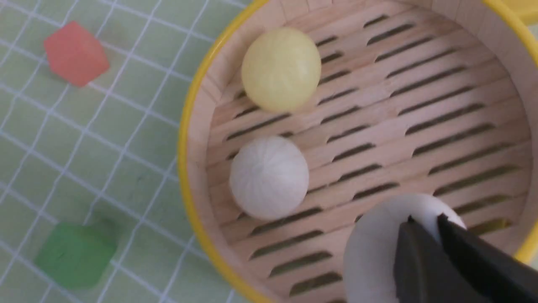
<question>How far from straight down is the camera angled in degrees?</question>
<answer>22 deg.</answer>
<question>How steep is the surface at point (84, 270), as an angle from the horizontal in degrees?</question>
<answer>84 deg.</answer>
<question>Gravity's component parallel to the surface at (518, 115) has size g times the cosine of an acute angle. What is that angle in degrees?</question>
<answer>85 deg.</answer>
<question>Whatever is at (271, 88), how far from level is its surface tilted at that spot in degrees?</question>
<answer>36 deg.</answer>
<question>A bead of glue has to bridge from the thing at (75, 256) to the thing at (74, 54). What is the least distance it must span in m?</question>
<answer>0.145 metres.</answer>
